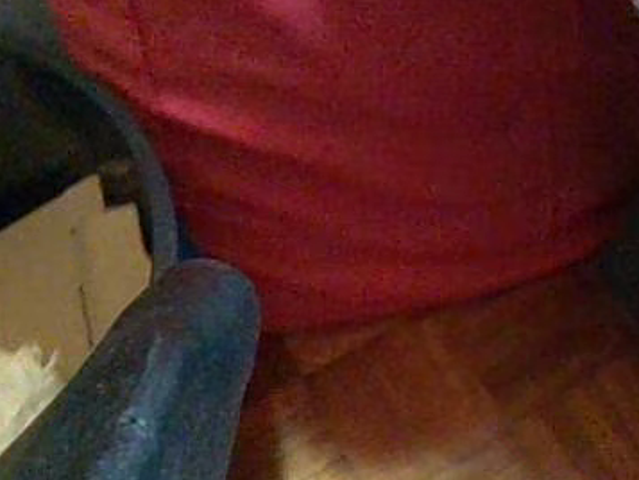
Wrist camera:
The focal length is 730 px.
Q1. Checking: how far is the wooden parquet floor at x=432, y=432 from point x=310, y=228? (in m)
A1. About 0.209m

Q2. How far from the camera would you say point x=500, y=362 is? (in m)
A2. About 0.592m

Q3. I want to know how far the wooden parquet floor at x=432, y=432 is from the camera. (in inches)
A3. About 22.3in

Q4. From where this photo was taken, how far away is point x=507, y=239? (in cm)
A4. About 55.3cm

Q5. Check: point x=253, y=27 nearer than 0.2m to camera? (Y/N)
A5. N

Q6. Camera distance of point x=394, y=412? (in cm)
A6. About 57.5cm

